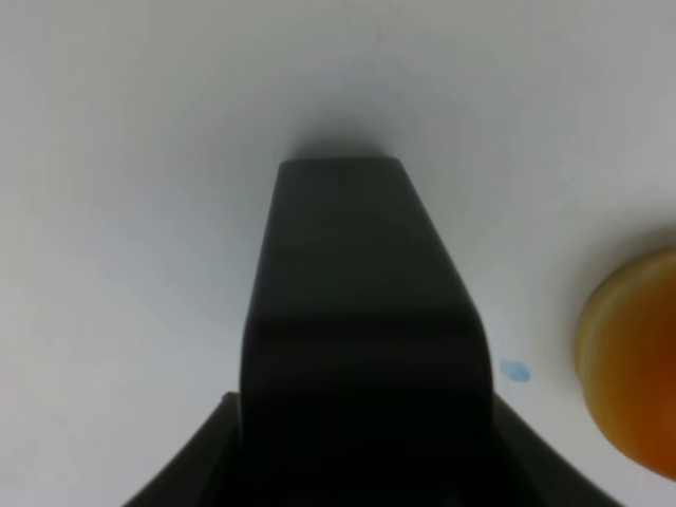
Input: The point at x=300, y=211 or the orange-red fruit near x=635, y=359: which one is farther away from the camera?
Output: The orange-red fruit near x=635, y=359, it's more distant.
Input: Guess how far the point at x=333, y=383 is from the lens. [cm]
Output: Maybe 8.7 cm.
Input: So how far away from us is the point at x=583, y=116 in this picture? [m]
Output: The depth is 0.179 m.
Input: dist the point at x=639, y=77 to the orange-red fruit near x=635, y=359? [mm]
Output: Looks like 76 mm.
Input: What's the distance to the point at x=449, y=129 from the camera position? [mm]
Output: Approximately 179 mm.
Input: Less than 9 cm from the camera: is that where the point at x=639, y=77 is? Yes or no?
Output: No.
